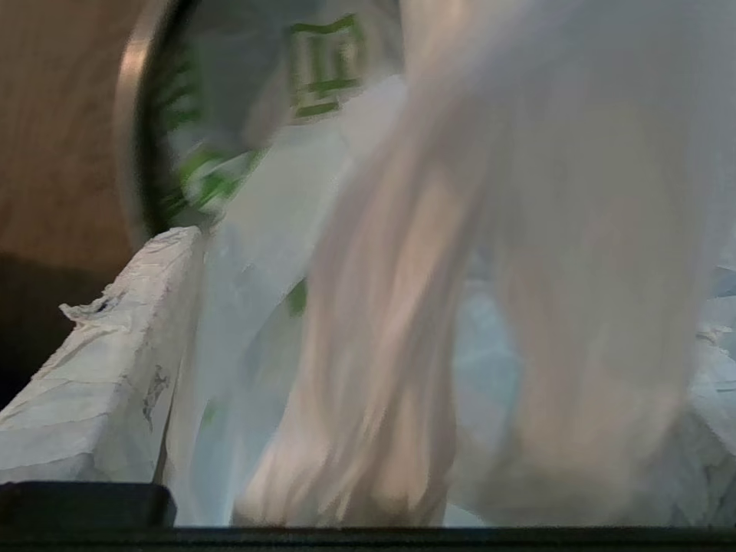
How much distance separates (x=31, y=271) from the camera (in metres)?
0.454

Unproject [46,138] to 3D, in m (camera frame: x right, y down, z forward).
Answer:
(-0.278, -0.119, 0.410)

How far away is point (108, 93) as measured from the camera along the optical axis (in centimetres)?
40.7

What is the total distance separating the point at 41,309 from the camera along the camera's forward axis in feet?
1.547

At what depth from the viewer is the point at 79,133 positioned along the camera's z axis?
0.414 m

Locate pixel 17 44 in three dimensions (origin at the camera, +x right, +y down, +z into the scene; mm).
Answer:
(-282, -186, 379)

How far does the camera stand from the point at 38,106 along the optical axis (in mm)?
400

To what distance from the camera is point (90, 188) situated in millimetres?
435

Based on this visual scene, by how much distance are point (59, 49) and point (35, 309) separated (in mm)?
246

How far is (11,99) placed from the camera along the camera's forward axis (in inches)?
15.48

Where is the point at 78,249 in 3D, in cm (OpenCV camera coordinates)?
(-27.6, -2.5, 45.5)

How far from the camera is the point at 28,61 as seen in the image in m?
0.385

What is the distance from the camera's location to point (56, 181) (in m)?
0.426
